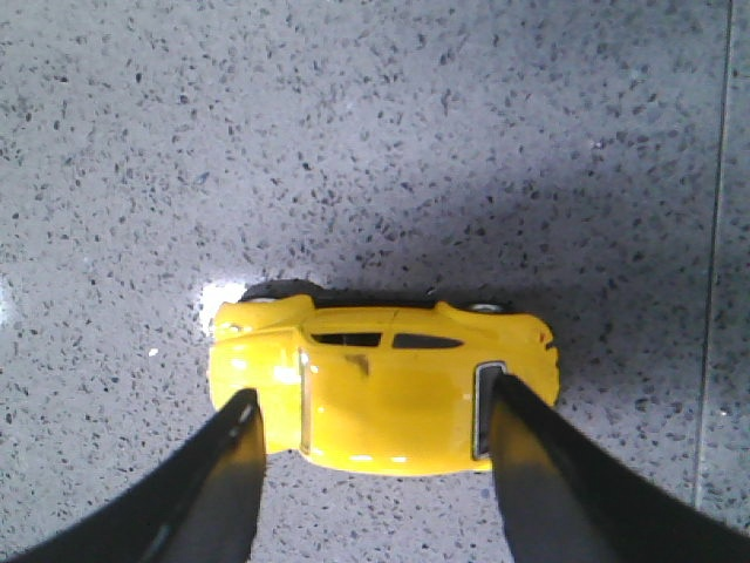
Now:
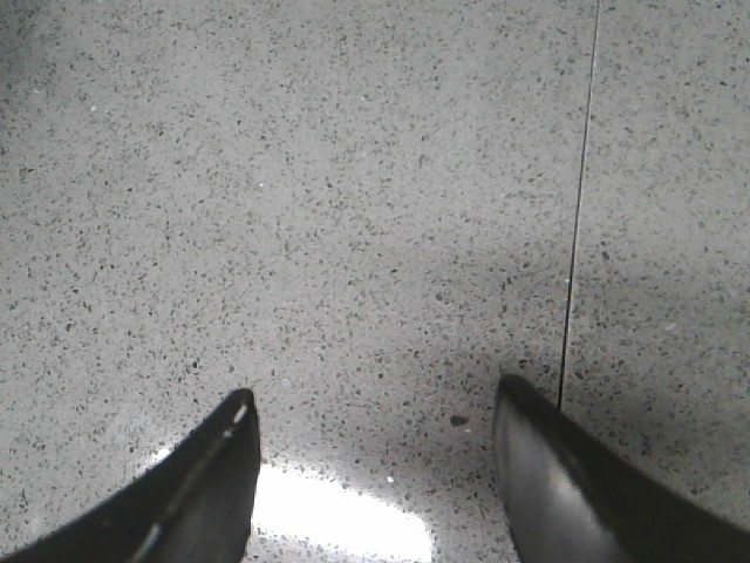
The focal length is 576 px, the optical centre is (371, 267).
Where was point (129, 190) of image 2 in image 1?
[15, 218]
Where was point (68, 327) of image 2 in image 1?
[8, 421]
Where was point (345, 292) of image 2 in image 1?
hidden
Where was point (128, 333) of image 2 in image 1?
[85, 420]
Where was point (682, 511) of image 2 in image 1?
on the gripper
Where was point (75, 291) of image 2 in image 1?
out of view
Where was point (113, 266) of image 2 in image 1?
[33, 334]
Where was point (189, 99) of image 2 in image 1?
[50, 50]
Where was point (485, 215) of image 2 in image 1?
[563, 182]
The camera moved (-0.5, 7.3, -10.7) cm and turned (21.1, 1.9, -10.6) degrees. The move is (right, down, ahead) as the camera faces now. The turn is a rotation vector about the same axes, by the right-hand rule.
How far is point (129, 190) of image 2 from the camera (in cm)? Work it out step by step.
Same point in image 1: (15, 218)
Lens distortion: small
Corrected for the turn = (15, 218) rotated by (-21.1, -1.9, 10.6) degrees = (-22, 364)
Disparity in y = 364 - 190 = 174 px
Pixels from centre = 364 - 267 = 97 px
Depth = (focal length · move down - pixels from centre · move ahead) / disparity = (576 · 7.3 - 97 · (-10.7)) / 174 = (4204.8 - (-1037.9)) / 174 = 5242.7 / 174 = 30.1 cm
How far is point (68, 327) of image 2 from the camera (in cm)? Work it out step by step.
Same point in image 1: (8, 421)
Lens distortion: small
Corrected for the turn = (8, 421) rotated by (-21.1, -1.9, 10.6) degrees = (-132, 599)
Disparity in y = 599 - 327 = 272 px
Pixels from centre = 599 - 267 = 332 px
Depth = (focal length · move down - pixels from centre · move ahead) / disparity = (576 · 7.3 - 332 · (-10.7)) / 272 = (4204.8 - (-3552.4)) / 272 = 7757.2 / 272 = 28.5 cm
